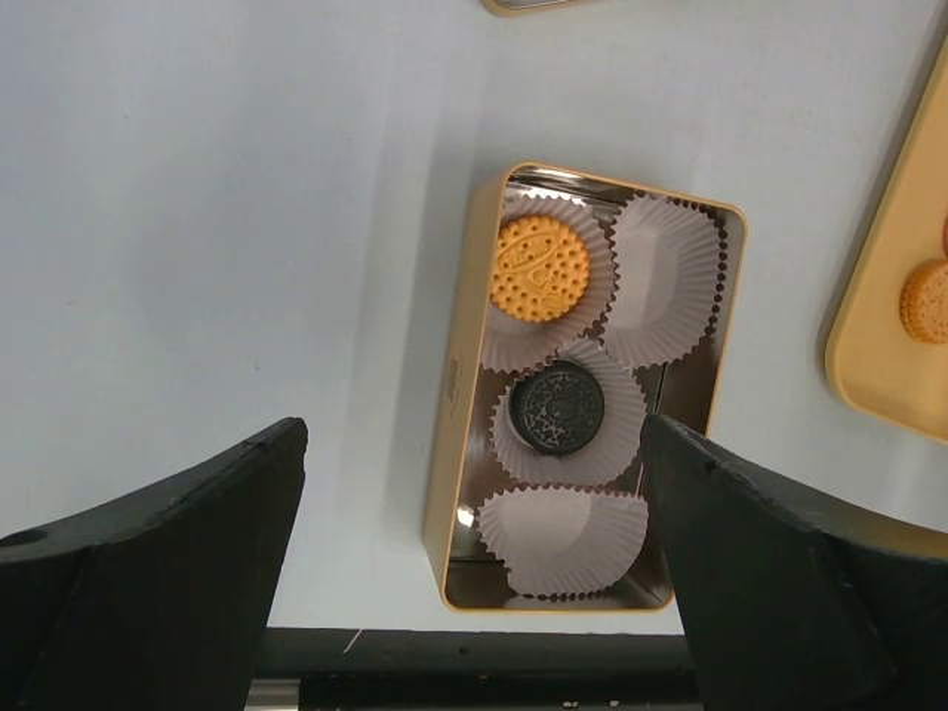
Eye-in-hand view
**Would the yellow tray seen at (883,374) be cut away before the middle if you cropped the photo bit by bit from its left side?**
no

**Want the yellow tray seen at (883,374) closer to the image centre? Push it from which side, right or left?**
right

